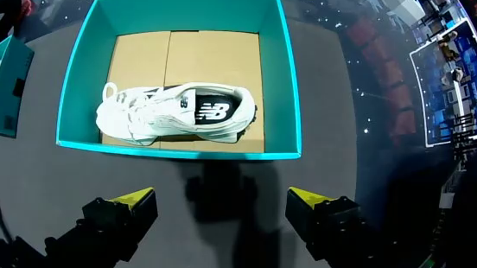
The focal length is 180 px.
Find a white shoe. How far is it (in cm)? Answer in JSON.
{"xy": [174, 112], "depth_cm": 25.6}
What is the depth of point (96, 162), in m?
0.333
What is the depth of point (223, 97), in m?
0.316
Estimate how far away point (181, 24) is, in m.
0.364
